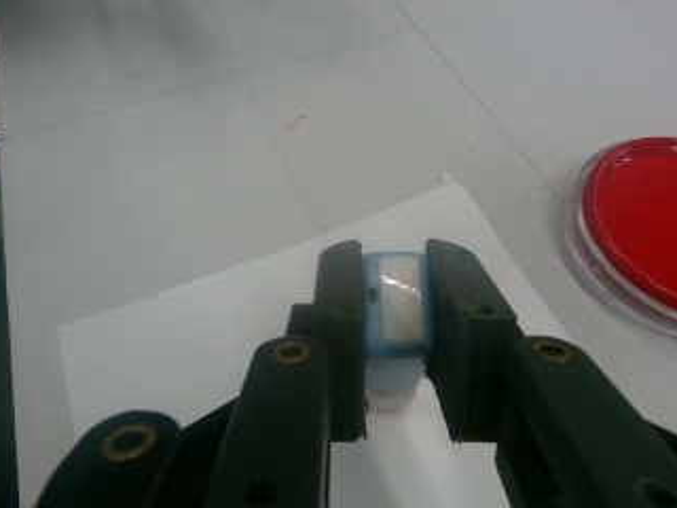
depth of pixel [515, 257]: 16.3cm
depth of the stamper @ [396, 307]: 8.9cm
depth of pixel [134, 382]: 14.3cm
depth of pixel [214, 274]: 16.2cm
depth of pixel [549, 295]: 15.5cm
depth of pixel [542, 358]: 6.7cm
